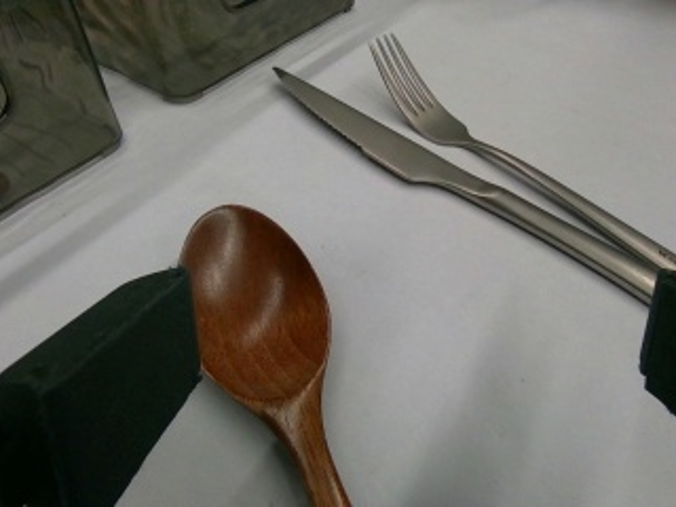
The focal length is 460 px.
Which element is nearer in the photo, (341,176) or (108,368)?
(108,368)

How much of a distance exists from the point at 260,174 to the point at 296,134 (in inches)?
1.22

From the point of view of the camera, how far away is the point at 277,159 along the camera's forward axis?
0.199 m

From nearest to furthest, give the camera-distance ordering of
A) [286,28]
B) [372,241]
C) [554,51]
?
[372,241]
[286,28]
[554,51]

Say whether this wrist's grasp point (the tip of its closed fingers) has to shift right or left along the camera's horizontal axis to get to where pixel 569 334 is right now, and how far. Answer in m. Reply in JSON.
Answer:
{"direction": "right", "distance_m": 0.059}

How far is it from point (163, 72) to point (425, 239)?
0.138 metres

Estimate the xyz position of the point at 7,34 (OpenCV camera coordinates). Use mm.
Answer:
(-98, -65, 146)

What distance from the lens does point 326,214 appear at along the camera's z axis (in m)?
0.180

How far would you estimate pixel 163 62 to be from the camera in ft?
0.673

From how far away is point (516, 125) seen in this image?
0.224 metres

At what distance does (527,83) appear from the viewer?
0.822 ft

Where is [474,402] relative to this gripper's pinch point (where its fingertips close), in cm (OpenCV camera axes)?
(2.1, 3.7, 2.1)

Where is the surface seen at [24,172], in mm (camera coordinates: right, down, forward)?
(-109, -28, 169)

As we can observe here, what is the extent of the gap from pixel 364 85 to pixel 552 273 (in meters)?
0.138

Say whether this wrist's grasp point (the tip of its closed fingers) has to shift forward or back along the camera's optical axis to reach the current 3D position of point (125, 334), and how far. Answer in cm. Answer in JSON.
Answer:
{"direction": "back", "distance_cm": 4.5}

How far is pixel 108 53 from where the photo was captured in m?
0.225

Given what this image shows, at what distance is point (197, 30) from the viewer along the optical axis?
20.4 cm

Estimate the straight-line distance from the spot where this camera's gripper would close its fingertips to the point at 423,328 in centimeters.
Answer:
4.1

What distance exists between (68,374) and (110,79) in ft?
0.693

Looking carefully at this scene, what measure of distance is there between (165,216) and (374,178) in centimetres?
8.3

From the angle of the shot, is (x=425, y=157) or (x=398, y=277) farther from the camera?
(x=425, y=157)

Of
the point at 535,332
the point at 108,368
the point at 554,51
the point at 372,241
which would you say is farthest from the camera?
the point at 554,51

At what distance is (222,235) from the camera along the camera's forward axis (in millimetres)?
149

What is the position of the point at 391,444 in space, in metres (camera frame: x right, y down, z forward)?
(0.015, 0.053, 0.125)

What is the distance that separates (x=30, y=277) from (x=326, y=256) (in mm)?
96

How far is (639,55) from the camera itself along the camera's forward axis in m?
0.280

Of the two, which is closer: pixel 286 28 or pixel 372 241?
pixel 372 241
